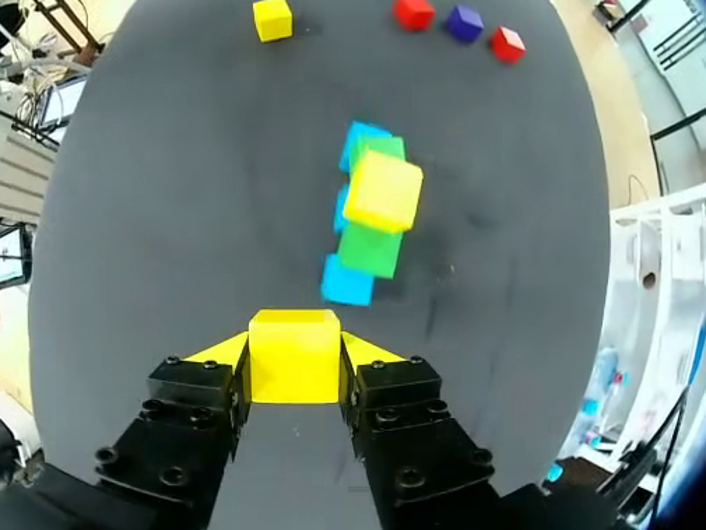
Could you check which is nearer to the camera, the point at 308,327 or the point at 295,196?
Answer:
The point at 308,327
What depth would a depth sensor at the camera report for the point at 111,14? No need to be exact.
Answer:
30 inches
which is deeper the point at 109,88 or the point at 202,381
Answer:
The point at 109,88
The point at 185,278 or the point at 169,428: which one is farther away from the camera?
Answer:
The point at 185,278
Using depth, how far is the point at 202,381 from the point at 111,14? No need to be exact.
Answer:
79 inches
